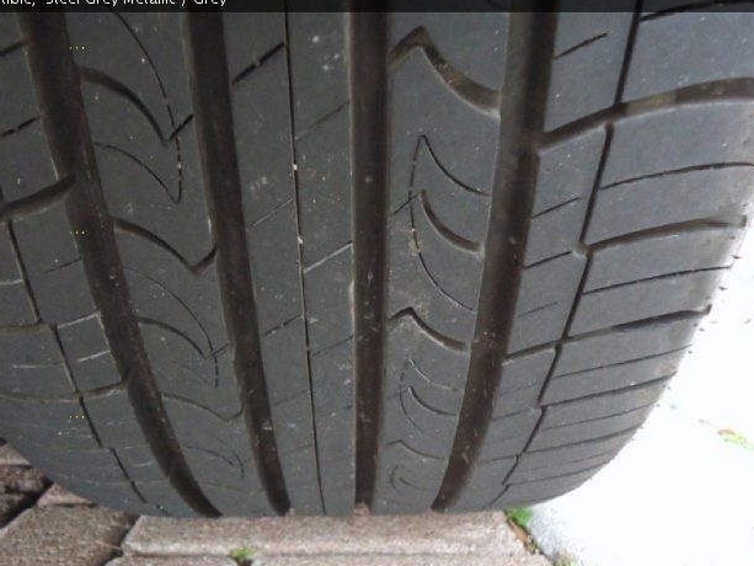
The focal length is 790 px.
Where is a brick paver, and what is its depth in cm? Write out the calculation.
Pixel: (326, 535)
Edge pixels: (127, 539), (511, 535)
Apparent size = √((511 - 127)² + (539 - 535)²) = 384 px
Real size ≈ 17.7 cm
Distance from the camera = focal length × real size / apparent size = 790 × 17.7 / 384 = 36.4 cm
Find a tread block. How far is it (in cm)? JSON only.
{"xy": [693, 138], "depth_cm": 21.7}
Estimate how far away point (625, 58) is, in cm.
20.4
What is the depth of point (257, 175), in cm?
21.9
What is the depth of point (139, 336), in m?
0.256
